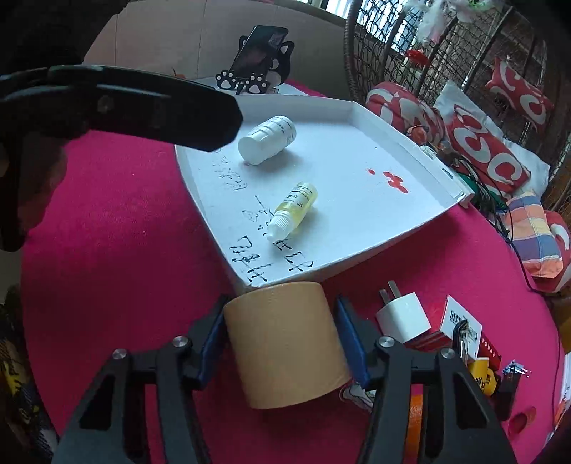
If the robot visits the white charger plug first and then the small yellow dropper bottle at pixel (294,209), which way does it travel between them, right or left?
left

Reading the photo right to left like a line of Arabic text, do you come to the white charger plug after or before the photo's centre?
before

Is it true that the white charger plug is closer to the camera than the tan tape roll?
no

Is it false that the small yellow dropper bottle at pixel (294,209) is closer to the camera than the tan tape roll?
yes

